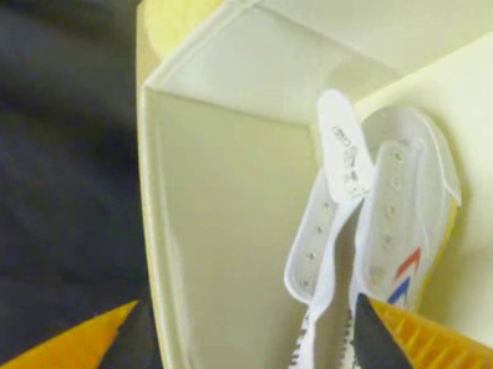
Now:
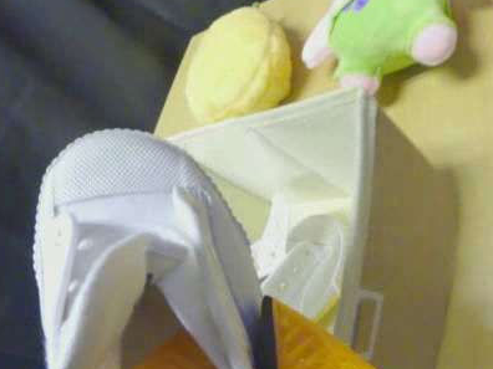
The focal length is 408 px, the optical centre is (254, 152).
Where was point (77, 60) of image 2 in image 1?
[25, 76]
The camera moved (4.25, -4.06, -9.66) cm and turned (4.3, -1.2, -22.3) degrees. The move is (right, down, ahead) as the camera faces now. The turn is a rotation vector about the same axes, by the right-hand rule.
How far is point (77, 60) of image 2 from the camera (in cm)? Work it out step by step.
Same point in image 1: (25, 76)
Lens distortion: too large to triangulate
Depth ≈ 82.0 cm
